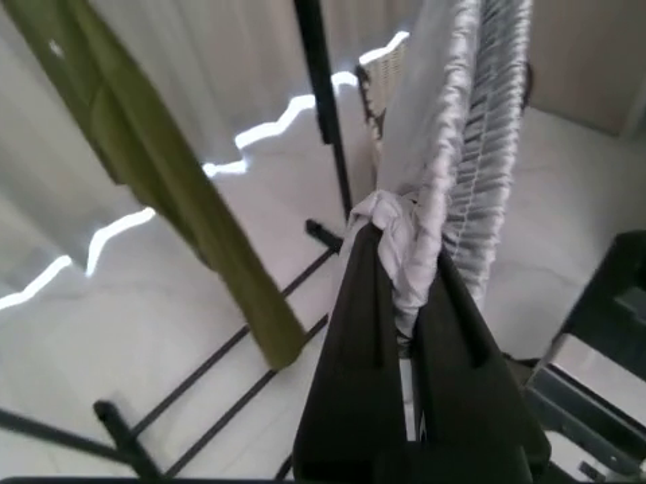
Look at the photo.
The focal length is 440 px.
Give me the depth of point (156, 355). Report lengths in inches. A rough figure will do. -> 46 inches
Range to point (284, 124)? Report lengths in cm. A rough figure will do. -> 165 centimeters
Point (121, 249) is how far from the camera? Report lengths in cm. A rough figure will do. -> 142 centimeters
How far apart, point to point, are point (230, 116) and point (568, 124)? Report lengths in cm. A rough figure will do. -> 116 centimeters
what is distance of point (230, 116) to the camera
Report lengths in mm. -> 1524 millimeters
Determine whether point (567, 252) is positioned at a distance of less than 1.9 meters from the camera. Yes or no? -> Yes
